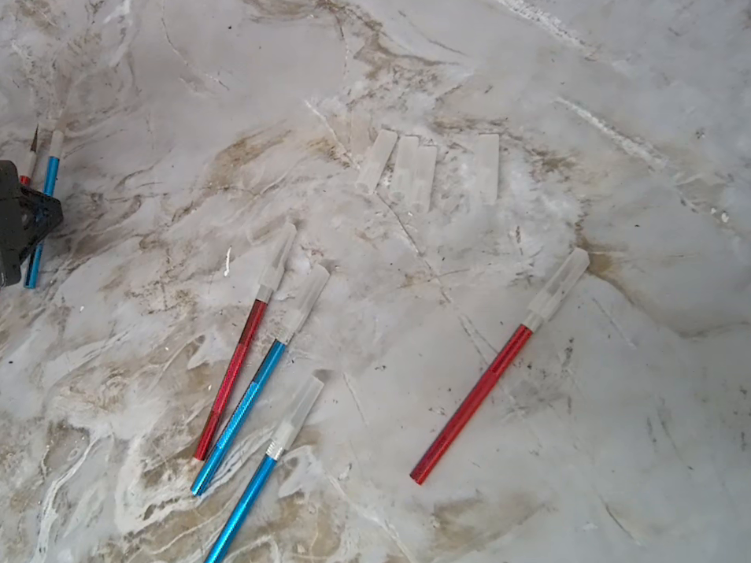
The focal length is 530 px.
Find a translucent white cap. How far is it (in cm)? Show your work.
Position in the image: (545, 303)
Endpoints: (527, 327), (586, 252)
Size in pixels = sqrt((586 - 527)^2 + (327 - 252)^2) = 95 px
True size: about 4.7 cm
Distance = focal length * true size / size in pixels = 530 * 4.7 / 95 = 26.2 cm
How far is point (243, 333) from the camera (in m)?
0.32
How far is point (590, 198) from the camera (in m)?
0.29
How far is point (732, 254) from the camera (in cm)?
26.4
